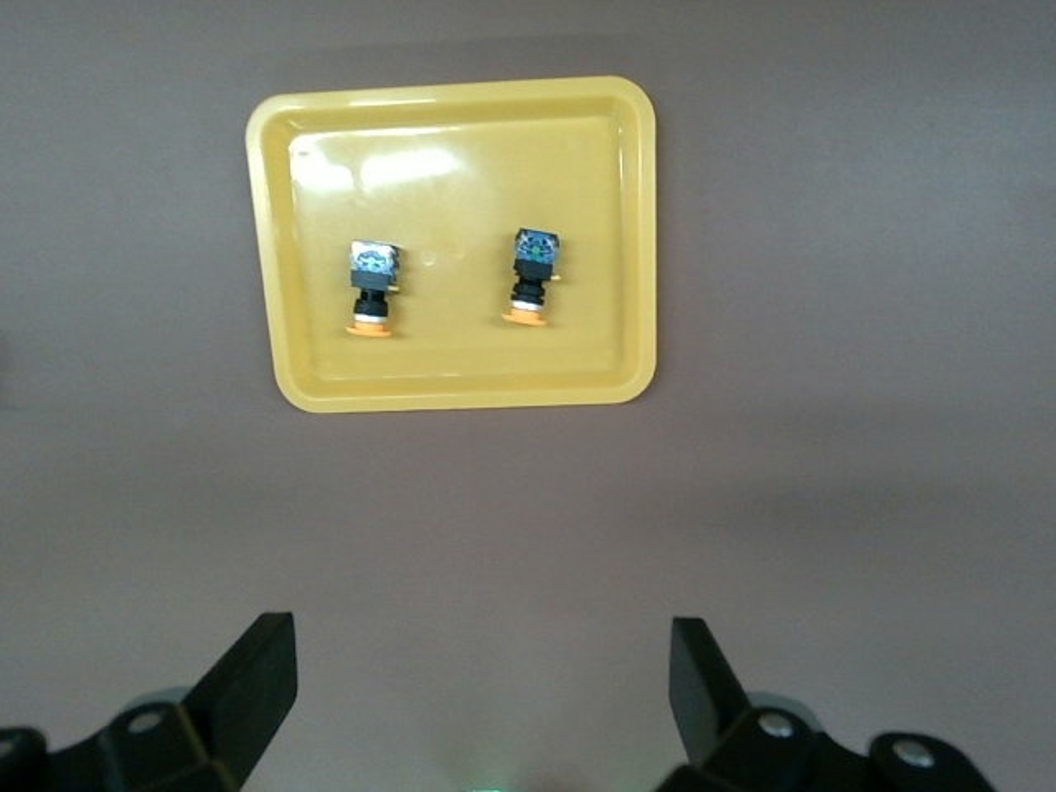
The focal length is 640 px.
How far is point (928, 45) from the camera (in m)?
0.508
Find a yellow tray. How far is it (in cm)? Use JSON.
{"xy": [434, 172], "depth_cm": 54.6}
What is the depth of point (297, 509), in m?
0.616
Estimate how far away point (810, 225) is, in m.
0.541
